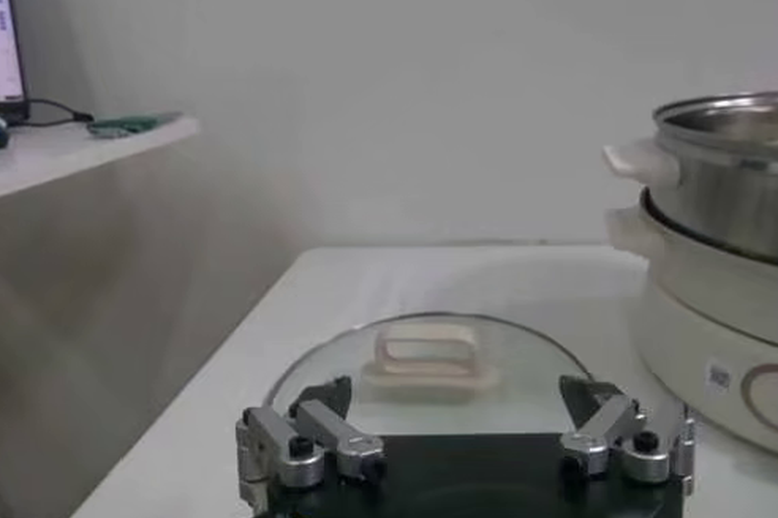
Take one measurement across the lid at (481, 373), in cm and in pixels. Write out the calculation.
Real span ≈ 28.2 cm
Endpoints: (287, 373), (587, 373)
Span in pixels = 587 - 287 = 300 px
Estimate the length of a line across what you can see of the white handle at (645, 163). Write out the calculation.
Real span ≈ 5.0 cm
Endpoints: (606, 163), (677, 163)
Span in pixels = 677 - 606 = 71 px
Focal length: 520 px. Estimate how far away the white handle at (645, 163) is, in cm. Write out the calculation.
Distance from the camera = focal length · real span / span in pixels = 520 · 5.0 / 71 = 36.6 cm
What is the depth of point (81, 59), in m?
0.741
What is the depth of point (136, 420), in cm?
101.4
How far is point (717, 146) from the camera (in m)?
0.329
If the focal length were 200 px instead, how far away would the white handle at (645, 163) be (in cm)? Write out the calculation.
Distance from the camera = focal length · real span / span in pixels = 200 · 5.0 / 71 = 14.1 cm
